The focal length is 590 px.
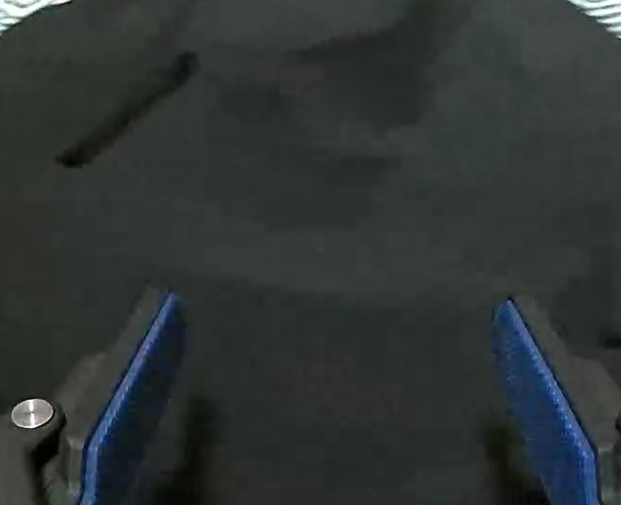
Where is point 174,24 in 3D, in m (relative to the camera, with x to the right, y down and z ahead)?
(-0.075, -0.121, 0.294)

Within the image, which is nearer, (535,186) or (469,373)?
(469,373)

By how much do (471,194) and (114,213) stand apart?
133 mm

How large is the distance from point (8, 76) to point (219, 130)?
125mm

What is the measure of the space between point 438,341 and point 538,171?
92 millimetres

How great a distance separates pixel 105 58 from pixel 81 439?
0.243 m

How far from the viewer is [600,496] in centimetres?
6.7

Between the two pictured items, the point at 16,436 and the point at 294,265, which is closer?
the point at 16,436

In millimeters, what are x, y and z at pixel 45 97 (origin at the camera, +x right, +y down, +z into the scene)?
(-127, -69, 250)

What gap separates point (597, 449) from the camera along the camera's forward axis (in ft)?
0.239

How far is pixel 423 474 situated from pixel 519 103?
174 mm

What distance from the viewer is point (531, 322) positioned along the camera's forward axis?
10.5 cm

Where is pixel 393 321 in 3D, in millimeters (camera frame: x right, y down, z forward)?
(25, 22, 179)

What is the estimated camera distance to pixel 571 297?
186 millimetres

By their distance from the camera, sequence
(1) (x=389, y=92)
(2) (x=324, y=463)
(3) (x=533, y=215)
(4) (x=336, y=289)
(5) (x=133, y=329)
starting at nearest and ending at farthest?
1. (5) (x=133, y=329)
2. (2) (x=324, y=463)
3. (4) (x=336, y=289)
4. (3) (x=533, y=215)
5. (1) (x=389, y=92)

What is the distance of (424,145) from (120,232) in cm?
12.2

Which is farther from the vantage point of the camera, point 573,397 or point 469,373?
point 469,373

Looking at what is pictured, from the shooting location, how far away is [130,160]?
22.2cm

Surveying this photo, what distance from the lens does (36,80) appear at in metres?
0.257

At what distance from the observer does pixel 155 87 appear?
0.846 feet

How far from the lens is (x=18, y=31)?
29.0 centimetres

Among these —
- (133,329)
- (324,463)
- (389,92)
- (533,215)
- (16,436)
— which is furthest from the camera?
(389,92)

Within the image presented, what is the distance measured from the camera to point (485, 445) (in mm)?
157
